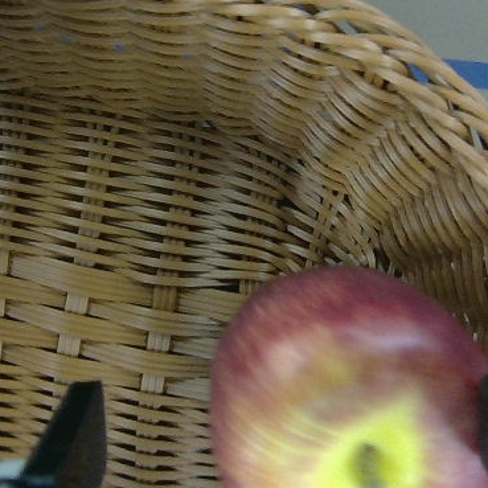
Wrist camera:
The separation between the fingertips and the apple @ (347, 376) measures 0.7 in.
